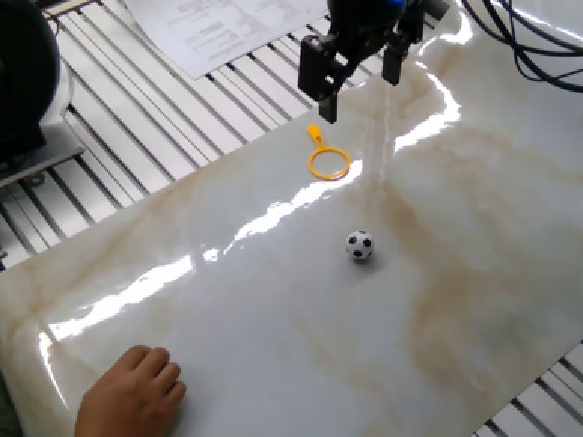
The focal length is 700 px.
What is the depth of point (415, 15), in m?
0.704
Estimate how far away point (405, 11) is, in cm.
70.2
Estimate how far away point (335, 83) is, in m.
0.685
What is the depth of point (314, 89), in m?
0.670
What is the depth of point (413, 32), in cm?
72.2
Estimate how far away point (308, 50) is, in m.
0.651
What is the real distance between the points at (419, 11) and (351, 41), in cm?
9.0
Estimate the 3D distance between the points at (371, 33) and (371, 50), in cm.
2.1
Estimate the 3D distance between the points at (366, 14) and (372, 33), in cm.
5.1
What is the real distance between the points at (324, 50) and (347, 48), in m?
0.033
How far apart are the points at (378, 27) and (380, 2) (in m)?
0.057
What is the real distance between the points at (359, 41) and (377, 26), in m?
0.027
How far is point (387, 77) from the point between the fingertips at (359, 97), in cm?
4.4
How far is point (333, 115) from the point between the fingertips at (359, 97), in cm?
4.7
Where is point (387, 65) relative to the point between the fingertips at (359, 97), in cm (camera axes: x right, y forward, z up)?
3.1, 0.6, 3.5
